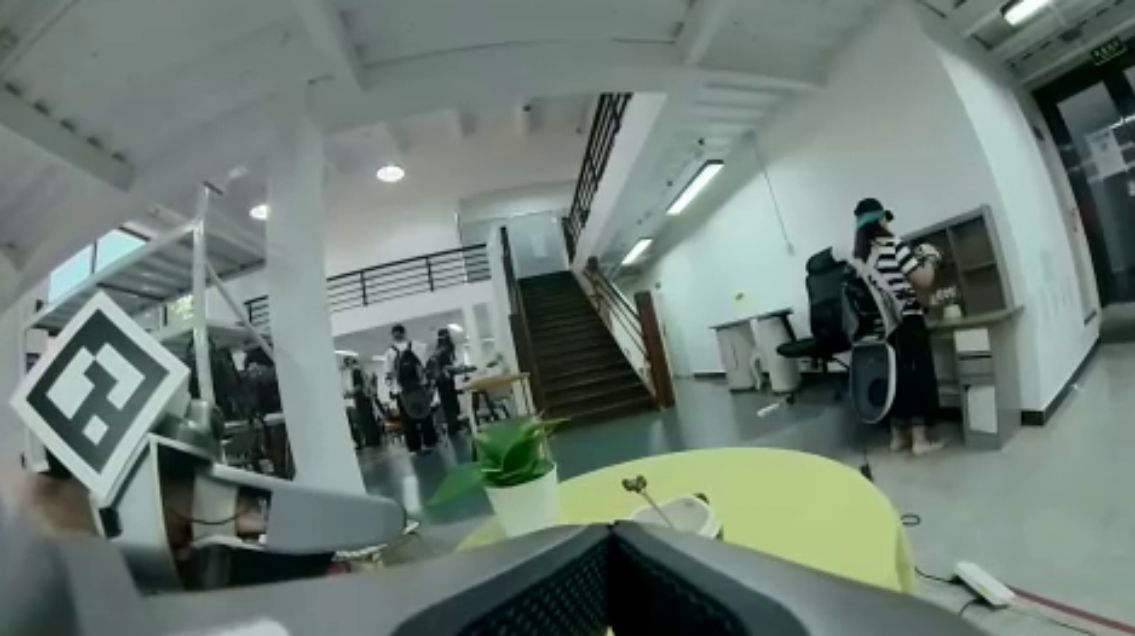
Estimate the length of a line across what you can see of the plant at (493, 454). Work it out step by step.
Actual size ~ 8.8 cm
Edges: (487, 428), (501, 487)
Size in the image = sqrt((501 - 487)**2 + (487 - 428)**2) = 61 px
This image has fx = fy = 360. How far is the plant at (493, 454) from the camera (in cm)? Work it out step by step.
Distance = focal length * actual size / size in the image = 360 * 8.8 / 61 = 51.9 cm
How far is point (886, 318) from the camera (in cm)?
176.3
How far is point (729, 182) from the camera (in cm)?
391.3
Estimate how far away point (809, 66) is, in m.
2.301
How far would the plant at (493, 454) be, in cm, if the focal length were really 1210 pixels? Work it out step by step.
Distance = focal length * actual size / size in the image = 1210 * 8.8 / 61 = 174.6 cm
